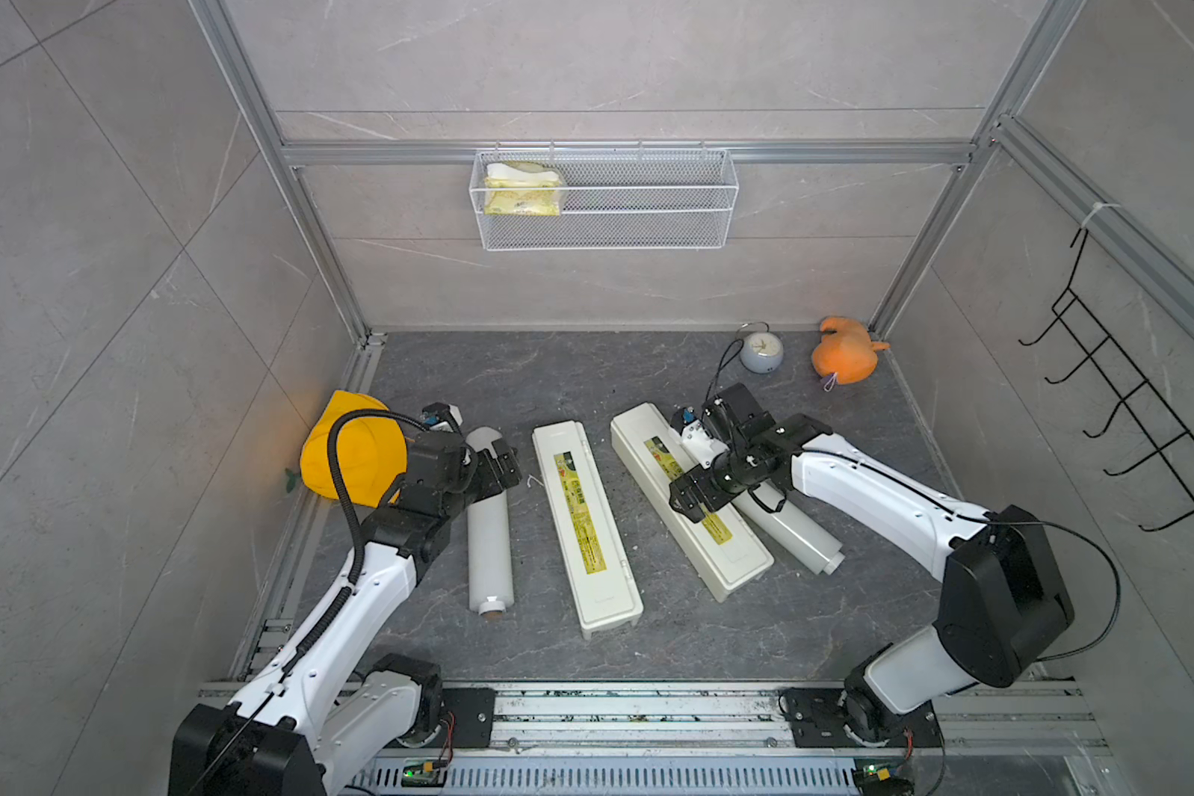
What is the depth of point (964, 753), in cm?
72.4
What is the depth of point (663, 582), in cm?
87.6
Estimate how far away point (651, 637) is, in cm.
82.3
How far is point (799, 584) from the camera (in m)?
0.876
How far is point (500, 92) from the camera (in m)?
0.872
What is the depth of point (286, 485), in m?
0.981
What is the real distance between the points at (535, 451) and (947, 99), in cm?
89.0
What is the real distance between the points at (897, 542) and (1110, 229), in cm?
53.4
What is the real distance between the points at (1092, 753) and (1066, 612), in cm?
49.0
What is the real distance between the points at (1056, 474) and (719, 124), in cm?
75.2
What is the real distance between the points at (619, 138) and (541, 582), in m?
0.750
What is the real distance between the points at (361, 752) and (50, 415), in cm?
47.0
